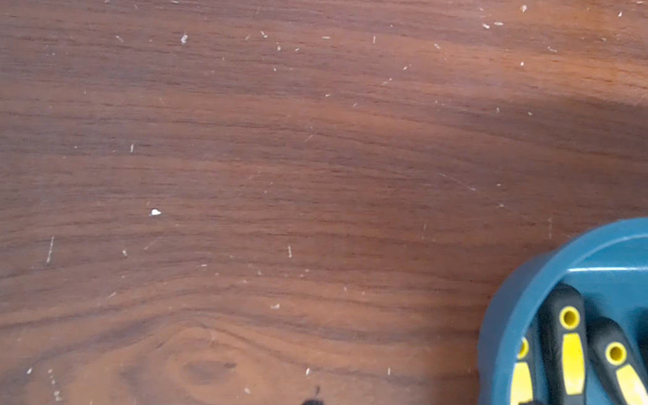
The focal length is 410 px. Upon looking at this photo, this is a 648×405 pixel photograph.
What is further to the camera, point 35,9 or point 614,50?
point 35,9

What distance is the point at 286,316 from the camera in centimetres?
18.2

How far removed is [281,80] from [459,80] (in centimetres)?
8.0

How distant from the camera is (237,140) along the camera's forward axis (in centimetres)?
19.0

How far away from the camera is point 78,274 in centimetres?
19.4

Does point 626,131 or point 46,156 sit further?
point 46,156

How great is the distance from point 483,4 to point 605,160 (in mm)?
89

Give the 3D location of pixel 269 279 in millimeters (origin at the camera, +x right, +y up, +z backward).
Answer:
(-20, -29, -184)

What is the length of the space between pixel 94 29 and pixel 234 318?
129 mm

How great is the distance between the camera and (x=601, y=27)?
17.2cm

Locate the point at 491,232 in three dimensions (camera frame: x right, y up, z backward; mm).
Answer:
(74, -13, -173)

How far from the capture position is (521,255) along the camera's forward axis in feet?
0.562

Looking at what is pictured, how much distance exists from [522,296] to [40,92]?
0.204 m

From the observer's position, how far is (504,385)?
4.19 inches

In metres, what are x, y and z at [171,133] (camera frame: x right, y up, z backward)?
(-0.061, 0.028, -0.193)

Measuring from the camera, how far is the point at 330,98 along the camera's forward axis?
0.610 feet

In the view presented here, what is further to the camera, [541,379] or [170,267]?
[170,267]

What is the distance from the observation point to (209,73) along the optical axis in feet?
0.633

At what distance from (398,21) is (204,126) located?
0.095 meters

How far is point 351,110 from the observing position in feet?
0.605

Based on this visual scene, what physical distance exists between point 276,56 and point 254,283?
0.300 ft
